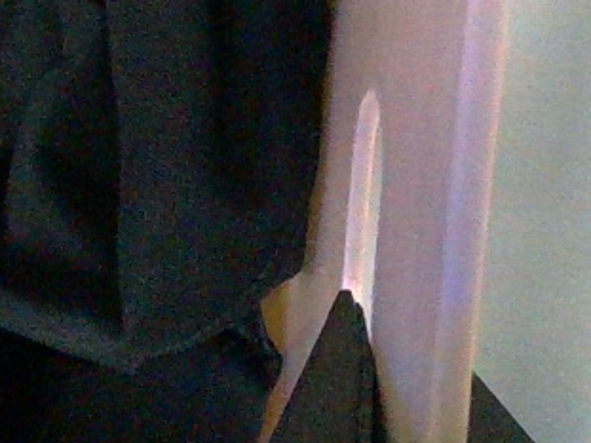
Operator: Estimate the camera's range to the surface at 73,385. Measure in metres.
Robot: approximately 0.218 metres
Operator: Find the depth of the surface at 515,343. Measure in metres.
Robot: approximately 0.285 metres
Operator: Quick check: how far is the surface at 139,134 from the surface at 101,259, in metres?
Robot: approximately 0.038 metres
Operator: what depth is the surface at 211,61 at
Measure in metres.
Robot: approximately 0.139 metres
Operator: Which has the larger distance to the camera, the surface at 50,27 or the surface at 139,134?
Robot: the surface at 50,27
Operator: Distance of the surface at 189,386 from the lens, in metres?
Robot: approximately 0.212 metres
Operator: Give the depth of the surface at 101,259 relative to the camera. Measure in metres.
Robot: approximately 0.163 metres
